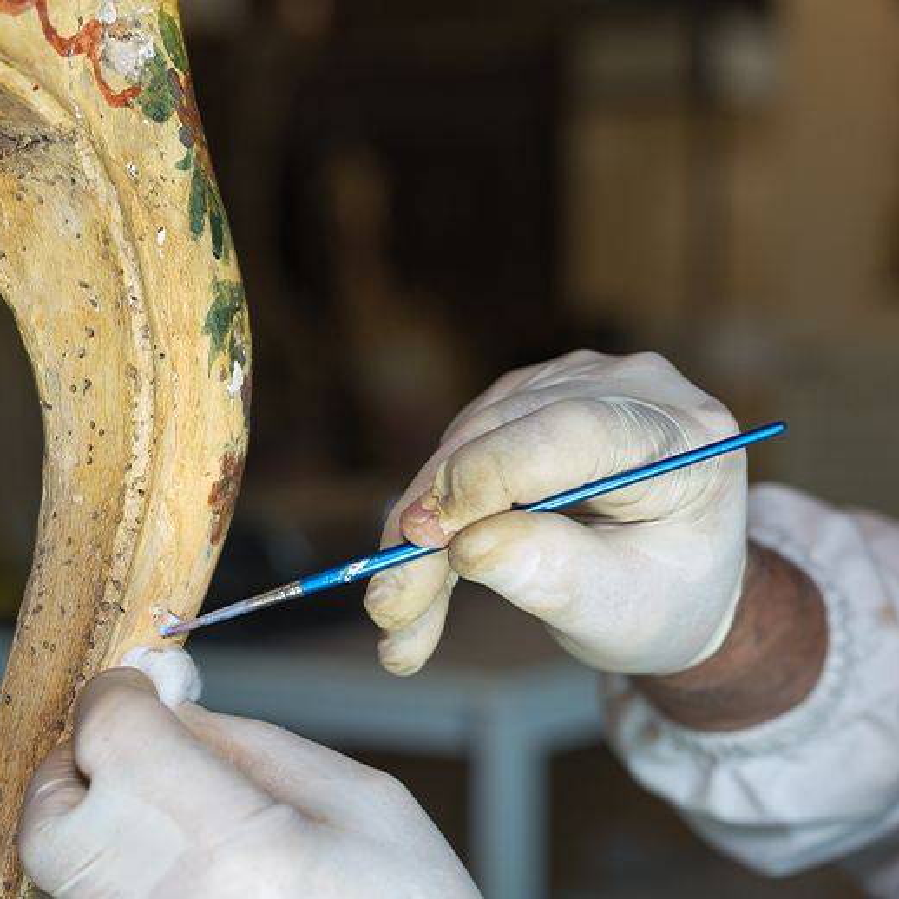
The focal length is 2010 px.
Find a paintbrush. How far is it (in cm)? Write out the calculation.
Location: (417, 552)
Edge pixels: (157, 630), (781, 427)
Size in pixels = √((781 - 157)² + (630 - 427)²) = 656 px
Physical size ≈ 16.9 cm
Depth = focal length · physical size / size in pixels = 2010 · 16.9 / 656 = 51.8 cm
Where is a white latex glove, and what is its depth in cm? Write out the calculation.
Location: (590, 549)
Edge pixels: (368, 584), (743, 486)
Size in pixels = √((743 - 368)² + (584 - 486)²) = 388 px
Physical size ≈ 10.6 cm
Depth = focal length · physical size / size in pixels = 2010 · 10.6 / 388 = 54.9 cm
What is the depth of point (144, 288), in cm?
49.1
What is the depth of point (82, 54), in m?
0.473
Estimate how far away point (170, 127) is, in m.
0.485
